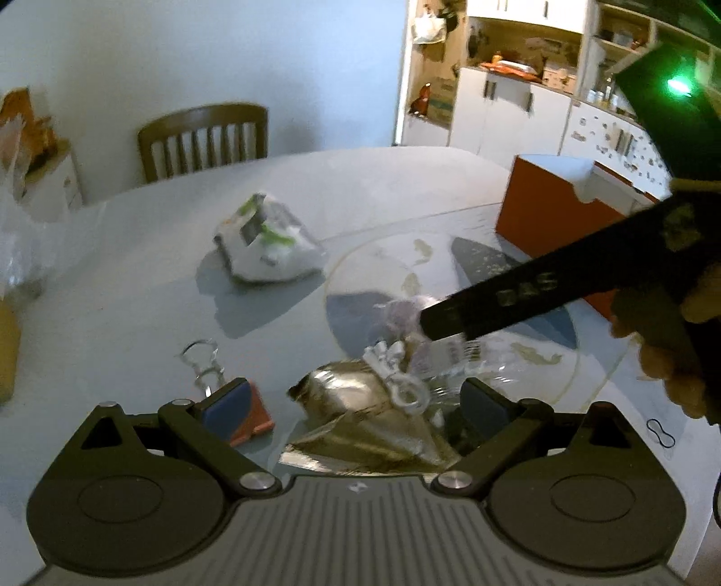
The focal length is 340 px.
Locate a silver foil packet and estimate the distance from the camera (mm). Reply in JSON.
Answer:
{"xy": [360, 414], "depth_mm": 160}

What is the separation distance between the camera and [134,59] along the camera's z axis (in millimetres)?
675

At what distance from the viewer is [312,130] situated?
119.3cm

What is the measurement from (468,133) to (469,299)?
272.9cm

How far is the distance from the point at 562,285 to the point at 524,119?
7.952 feet

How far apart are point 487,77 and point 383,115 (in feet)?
4.536

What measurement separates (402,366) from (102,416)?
0.167 meters

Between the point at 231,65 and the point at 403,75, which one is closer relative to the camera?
the point at 231,65

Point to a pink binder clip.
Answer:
(253,414)

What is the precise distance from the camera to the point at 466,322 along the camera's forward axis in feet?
0.435

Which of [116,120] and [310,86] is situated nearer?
[116,120]

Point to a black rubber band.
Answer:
(660,432)

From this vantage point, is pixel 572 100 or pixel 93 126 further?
pixel 572 100

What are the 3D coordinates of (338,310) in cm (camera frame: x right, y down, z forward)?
(-1.6, 0.9, 28.2)

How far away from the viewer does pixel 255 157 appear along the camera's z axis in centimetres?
110.4

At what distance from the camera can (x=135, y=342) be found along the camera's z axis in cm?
23.4

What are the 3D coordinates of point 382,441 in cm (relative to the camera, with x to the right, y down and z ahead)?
(1.3, 7.0, 15.9)

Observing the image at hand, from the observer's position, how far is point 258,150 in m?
1.070

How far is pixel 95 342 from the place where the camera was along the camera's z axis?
0.227 metres

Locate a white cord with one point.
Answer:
(397, 374)

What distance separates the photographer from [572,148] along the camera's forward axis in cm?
166.1
